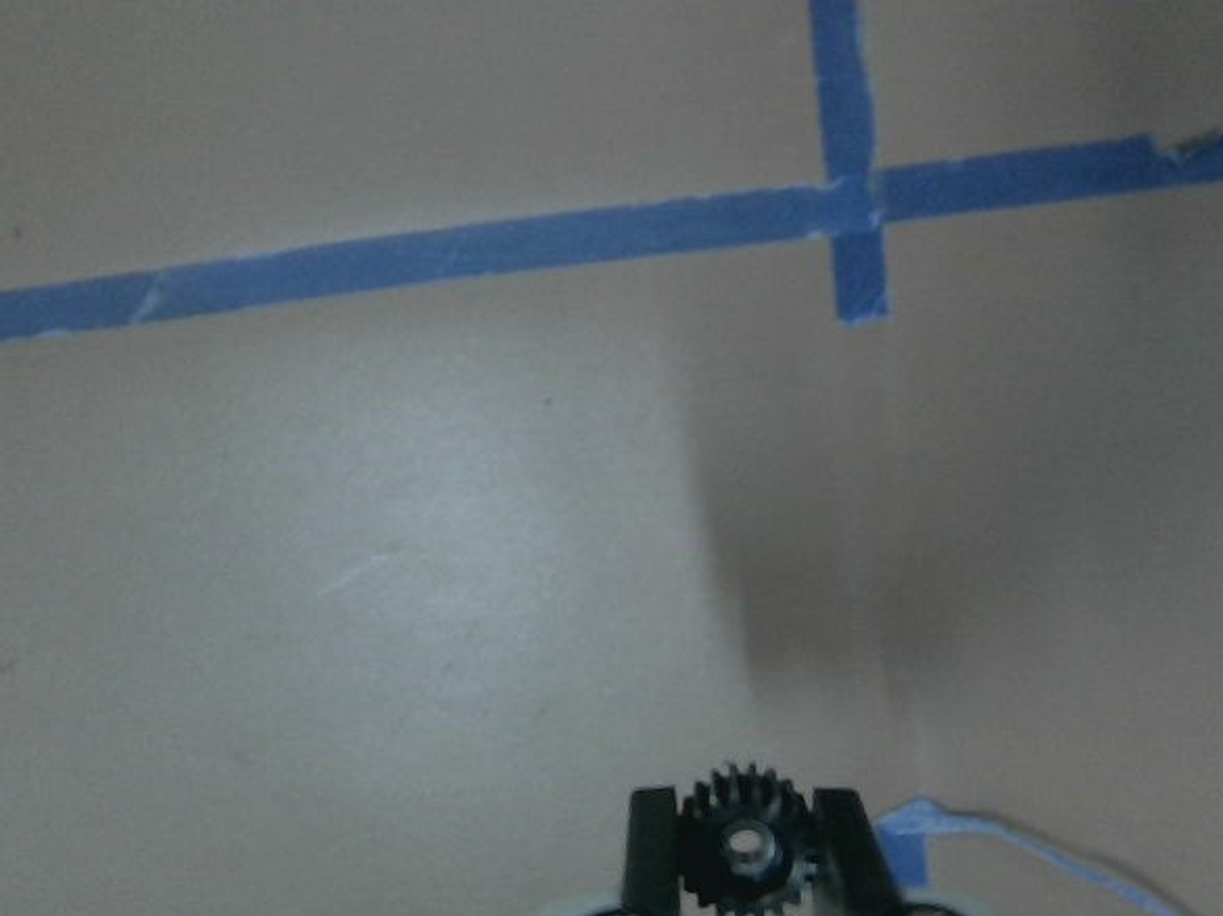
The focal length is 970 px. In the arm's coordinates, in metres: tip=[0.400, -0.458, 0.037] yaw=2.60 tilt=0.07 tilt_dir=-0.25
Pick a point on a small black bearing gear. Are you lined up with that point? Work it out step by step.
Small black bearing gear: pixel (746, 854)
Where the gripper would land: (742, 745)
Gap right in the image ≈ 0.001 m
Gap up in the image ≈ 0.006 m (as if seen from straight overhead; perspective puts the point's pixel below the landing spot)
Image right, in the arm's axes = (cos(yaw), sin(yaw)) = (cos(2.60), sin(2.60)) = (-0.857, 0.516)
Image up, in the arm's axes = (-sin(yaw), cos(yaw)) = (-0.516, -0.857)
Move = gap right * image right + gap up * image up = 0.001 * (-0.857, 0.516) + 0.006 * (-0.516, -0.857) = (-0.004, -0.005) m
Target = tip + move = (0.400, -0.458) + (-0.004, -0.005) = (0.396, -0.463) m
Length of the move = sqrt((-0.004)^2 + (-0.005)^2) = 0.006 m
Lined up (within 0.02 m)? 0.006 < 0.02, so yes
